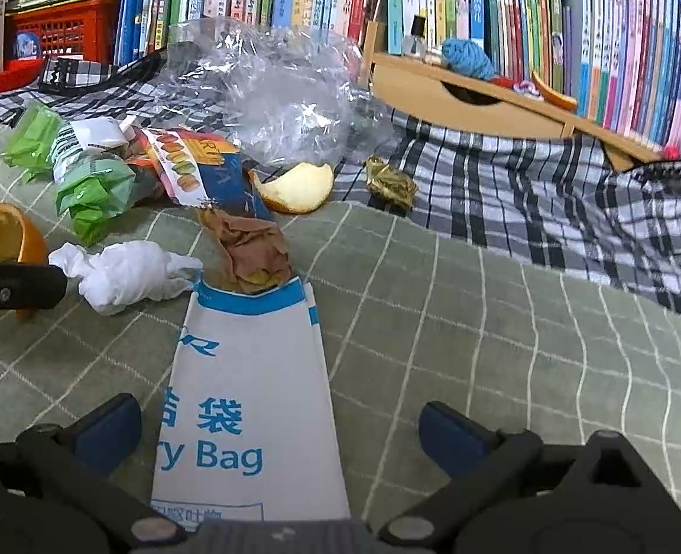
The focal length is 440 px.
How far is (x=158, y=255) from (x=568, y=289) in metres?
0.236

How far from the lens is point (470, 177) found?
15.38 inches

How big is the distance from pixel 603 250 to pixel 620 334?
119 mm

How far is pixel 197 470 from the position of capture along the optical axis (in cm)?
12.7

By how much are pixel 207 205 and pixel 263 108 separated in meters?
0.107

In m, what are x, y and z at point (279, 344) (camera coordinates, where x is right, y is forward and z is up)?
(-0.025, 0.180, -0.028)

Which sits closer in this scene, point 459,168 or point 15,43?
point 459,168

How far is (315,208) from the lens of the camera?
0.923ft

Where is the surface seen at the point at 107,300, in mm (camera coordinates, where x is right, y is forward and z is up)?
(-93, 159, -9)

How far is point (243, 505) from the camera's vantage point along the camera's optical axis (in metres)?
0.121

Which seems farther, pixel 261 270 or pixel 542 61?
pixel 542 61

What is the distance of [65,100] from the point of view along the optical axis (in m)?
0.435

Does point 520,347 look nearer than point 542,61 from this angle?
Yes

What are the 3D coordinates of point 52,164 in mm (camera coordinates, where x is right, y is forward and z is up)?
(-158, 203, 65)

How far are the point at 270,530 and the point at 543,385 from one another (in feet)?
0.557

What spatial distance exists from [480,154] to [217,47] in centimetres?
31.2

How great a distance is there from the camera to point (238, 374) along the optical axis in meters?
0.164

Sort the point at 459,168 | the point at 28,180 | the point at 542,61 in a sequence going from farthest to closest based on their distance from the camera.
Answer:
1. the point at 542,61
2. the point at 459,168
3. the point at 28,180

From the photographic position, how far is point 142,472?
123 mm

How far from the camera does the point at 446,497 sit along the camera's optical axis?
0.065 metres

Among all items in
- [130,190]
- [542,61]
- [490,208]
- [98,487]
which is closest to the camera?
[98,487]

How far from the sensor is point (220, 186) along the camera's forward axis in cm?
21.8

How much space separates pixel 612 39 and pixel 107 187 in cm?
52.4
